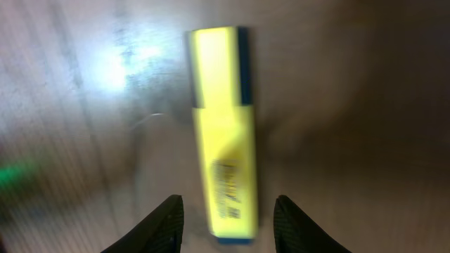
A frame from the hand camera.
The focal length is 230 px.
Question: Tool tip moves 0.035 m along its heading. Still short of the yellow highlighter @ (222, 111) afterwards?
A: No B: Yes
Answer: A: No

Question: In the left-right direction, how far is the yellow highlighter from the fingers?
Answer: Left: 0.001 m

